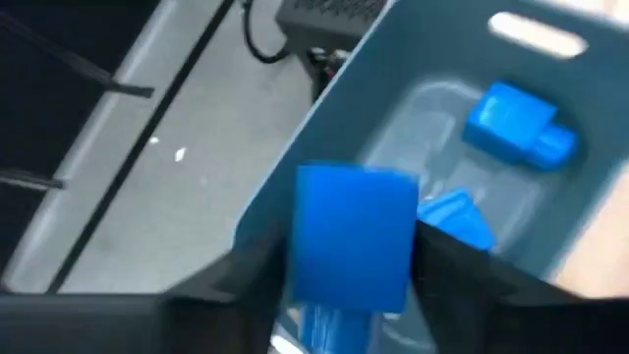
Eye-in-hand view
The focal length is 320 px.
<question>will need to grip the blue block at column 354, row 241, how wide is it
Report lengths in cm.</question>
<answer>3.4 centimeters</answer>
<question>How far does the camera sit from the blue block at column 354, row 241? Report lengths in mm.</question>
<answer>90 millimeters</answer>
